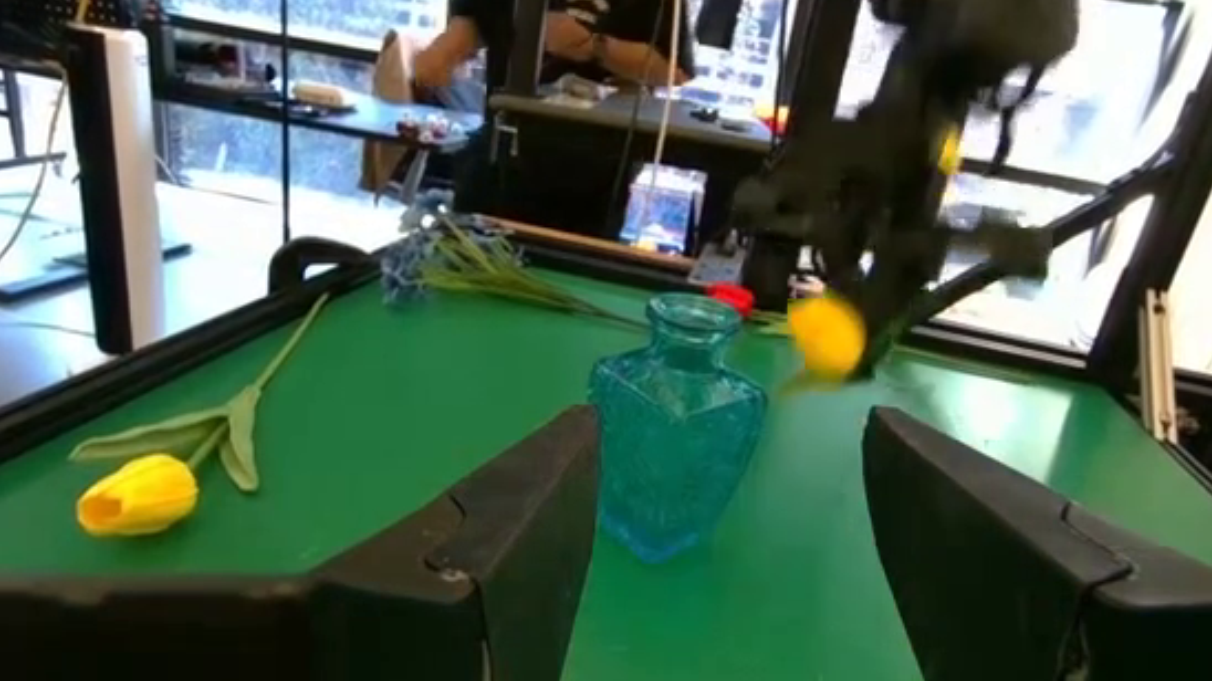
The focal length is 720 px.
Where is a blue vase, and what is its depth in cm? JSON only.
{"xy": [680, 407], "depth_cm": 32.6}
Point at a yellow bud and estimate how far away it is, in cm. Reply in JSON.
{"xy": [140, 498], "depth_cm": 30.5}
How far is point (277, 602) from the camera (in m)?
0.04
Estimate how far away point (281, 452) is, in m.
0.40
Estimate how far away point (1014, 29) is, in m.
0.35
